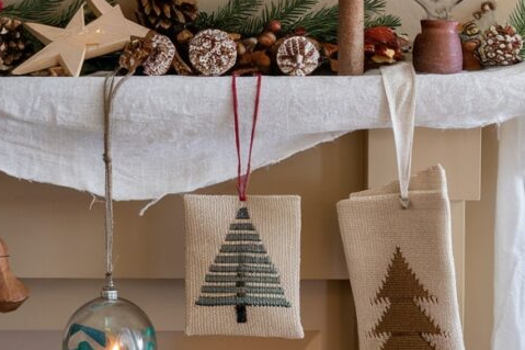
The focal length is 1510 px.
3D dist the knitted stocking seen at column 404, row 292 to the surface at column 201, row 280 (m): 0.21
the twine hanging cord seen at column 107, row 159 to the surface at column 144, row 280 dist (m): 0.19
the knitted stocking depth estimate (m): 1.56
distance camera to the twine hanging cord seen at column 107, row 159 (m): 1.54
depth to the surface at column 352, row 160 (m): 1.64
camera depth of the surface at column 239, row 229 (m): 1.56
